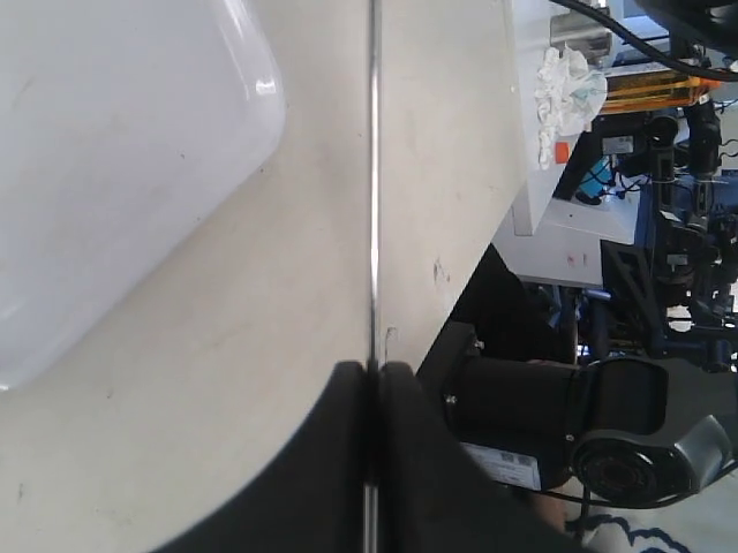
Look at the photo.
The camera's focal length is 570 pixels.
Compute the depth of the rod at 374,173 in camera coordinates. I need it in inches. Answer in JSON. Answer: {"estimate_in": 15.3}
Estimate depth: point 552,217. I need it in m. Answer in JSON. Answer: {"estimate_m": 1.500}
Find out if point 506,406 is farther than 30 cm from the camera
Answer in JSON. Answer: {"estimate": true}
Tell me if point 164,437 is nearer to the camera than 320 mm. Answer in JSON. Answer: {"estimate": true}
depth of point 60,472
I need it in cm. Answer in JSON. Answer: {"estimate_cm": 19.3}
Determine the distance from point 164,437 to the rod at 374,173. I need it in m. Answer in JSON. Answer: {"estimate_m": 0.220}
